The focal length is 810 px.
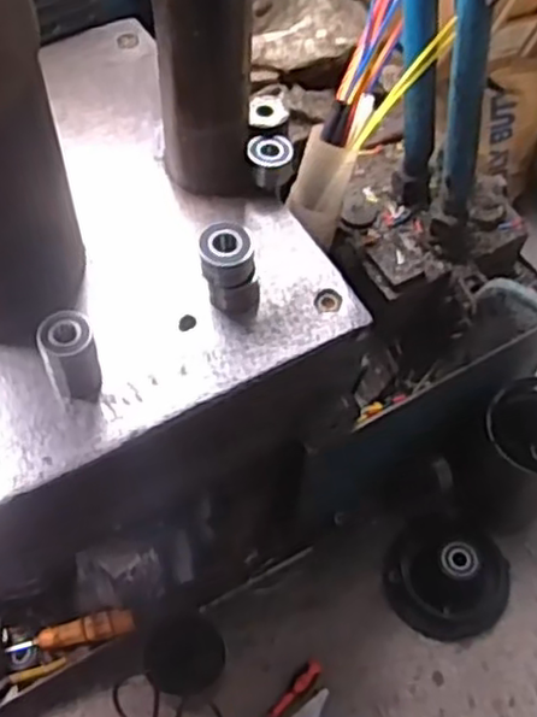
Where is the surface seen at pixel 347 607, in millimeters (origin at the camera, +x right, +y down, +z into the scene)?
(92, 293, 919)

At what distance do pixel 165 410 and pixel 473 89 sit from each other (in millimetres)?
334

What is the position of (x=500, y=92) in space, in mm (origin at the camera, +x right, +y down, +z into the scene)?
(310, -351, 1141)

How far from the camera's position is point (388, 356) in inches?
30.36

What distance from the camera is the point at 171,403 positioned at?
21.50 inches

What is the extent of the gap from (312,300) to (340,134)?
17.0 cm

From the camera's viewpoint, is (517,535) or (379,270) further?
(517,535)

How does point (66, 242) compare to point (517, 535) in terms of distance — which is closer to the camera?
point (66, 242)

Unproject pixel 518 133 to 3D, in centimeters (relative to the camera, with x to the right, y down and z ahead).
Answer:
(34.7, -30.8, 117.9)

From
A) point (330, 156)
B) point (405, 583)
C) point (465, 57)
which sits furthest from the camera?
point (405, 583)

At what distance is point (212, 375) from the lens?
1.837ft

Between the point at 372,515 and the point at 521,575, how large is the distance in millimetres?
197

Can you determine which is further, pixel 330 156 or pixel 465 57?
pixel 330 156

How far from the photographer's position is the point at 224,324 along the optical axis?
58.2 cm

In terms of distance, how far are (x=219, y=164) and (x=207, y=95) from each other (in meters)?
0.06

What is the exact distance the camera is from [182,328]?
582mm

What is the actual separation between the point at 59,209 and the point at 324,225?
0.26 m

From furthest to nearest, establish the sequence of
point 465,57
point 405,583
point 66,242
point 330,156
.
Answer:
1. point 405,583
2. point 330,156
3. point 465,57
4. point 66,242

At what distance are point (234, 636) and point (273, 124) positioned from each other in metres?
0.56

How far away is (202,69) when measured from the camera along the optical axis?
56.2 cm

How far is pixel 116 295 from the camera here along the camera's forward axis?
59.9cm

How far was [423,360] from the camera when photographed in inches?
32.23

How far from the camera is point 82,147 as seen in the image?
67.4 cm
